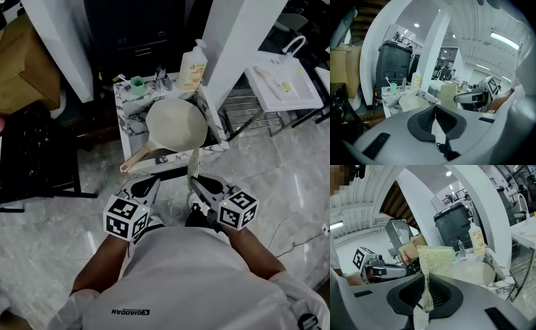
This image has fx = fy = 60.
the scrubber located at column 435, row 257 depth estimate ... 11.1 cm
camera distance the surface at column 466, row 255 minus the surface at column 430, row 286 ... 43.5 cm
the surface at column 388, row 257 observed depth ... 251.0 cm
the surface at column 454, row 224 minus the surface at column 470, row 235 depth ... 37.6 cm
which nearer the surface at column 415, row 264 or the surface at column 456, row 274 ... The surface at column 456, row 274
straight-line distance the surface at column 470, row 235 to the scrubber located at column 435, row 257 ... 46.5 cm
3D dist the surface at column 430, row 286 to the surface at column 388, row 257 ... 330.3 cm
